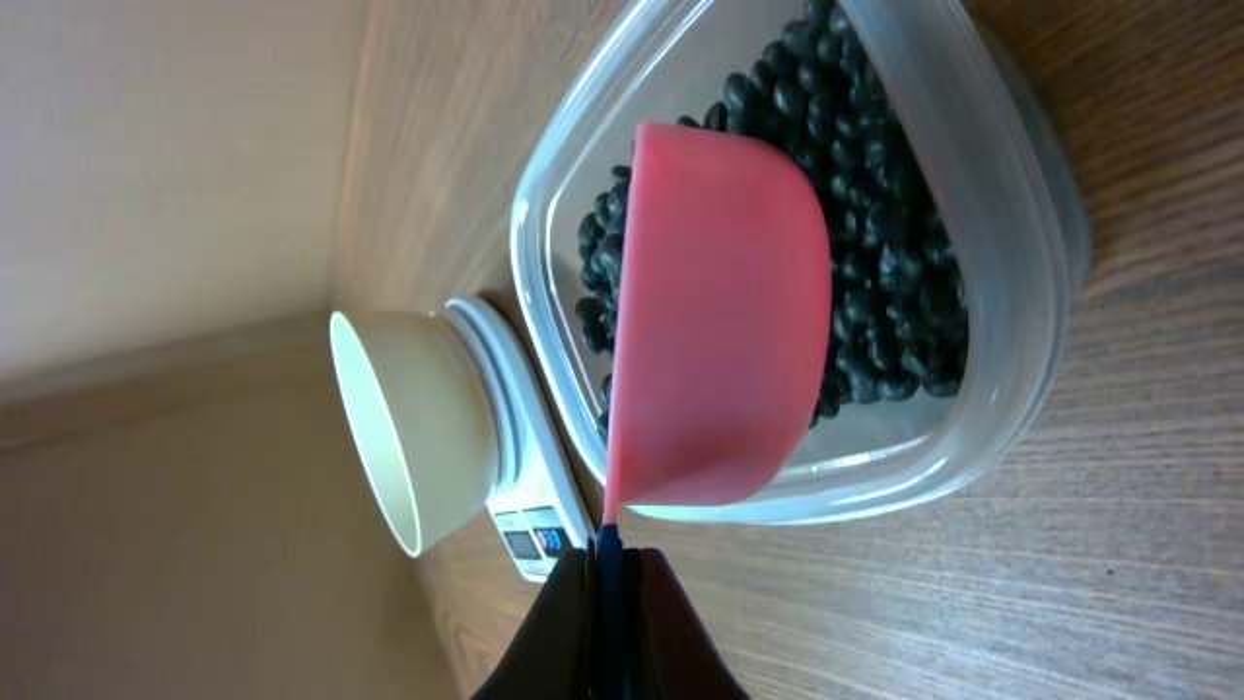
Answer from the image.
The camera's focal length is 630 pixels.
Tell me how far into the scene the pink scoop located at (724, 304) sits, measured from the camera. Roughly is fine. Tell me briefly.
Looks like 9 cm.
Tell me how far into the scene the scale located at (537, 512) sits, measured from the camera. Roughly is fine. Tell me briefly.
Looks like 43 cm.
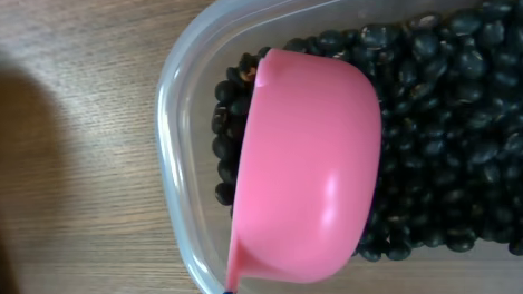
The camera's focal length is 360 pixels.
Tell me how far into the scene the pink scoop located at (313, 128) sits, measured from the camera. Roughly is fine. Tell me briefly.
Looks like 9 cm.
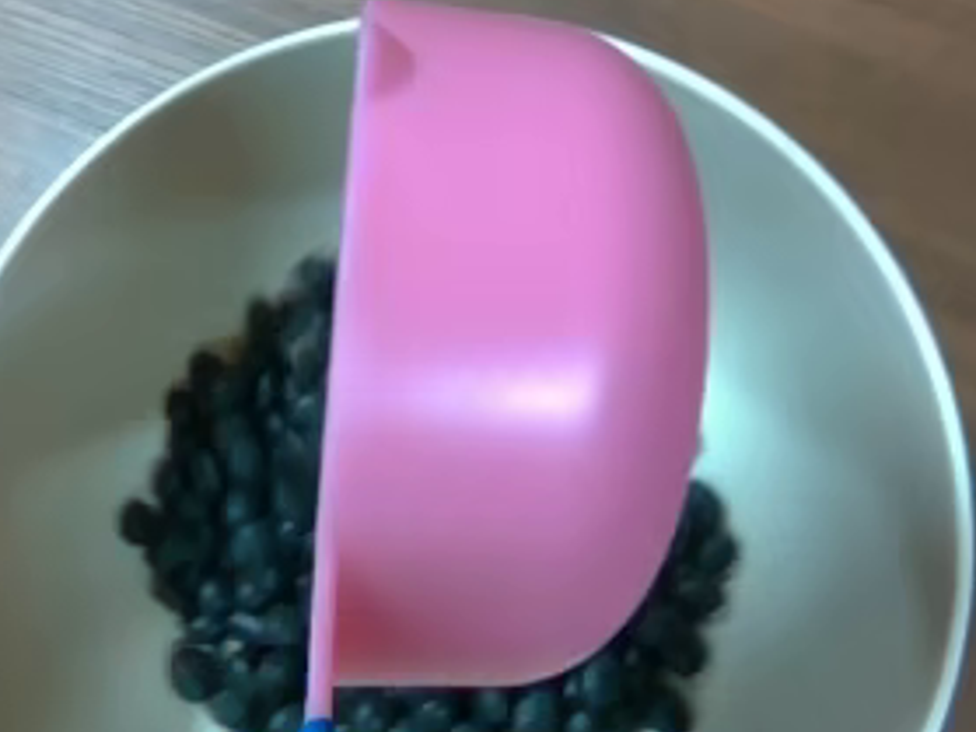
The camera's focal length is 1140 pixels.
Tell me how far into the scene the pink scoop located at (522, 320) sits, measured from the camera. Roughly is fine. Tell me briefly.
Looks like 9 cm.
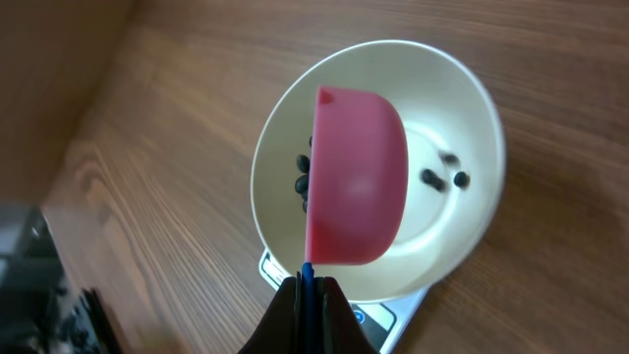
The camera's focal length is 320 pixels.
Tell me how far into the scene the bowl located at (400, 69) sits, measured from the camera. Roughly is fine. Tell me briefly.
Looks like 21 cm.
